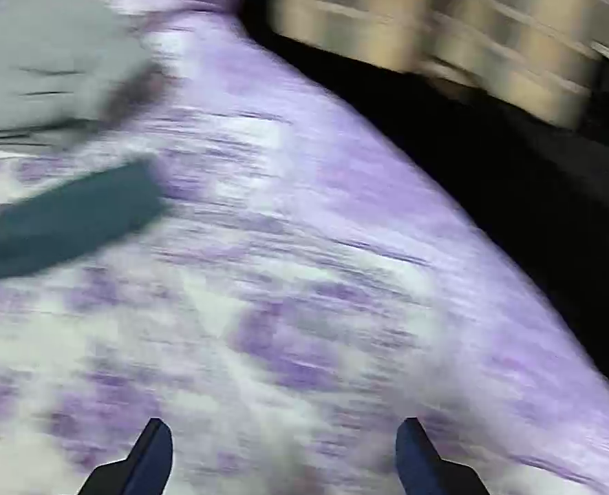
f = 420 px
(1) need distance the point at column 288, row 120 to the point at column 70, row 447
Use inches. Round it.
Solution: Roughly 13 inches.
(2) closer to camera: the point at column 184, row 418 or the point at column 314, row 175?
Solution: It looks like the point at column 184, row 418 is nearer.
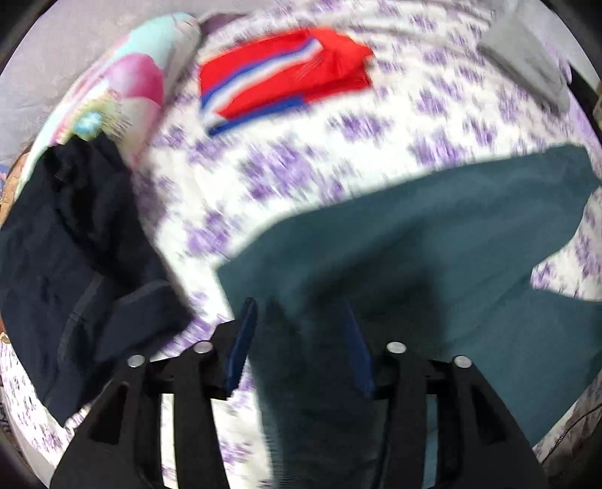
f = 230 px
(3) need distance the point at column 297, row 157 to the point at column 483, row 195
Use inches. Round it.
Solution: Roughly 7 inches.
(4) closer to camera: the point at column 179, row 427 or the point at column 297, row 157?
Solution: It looks like the point at column 179, row 427 is nearer.
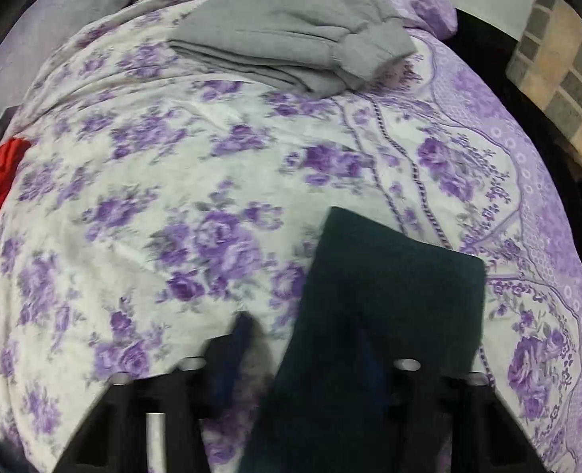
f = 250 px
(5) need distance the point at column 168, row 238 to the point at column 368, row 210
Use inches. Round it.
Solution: Roughly 5 inches.
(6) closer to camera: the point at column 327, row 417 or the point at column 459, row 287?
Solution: It looks like the point at column 327, row 417 is nearer.
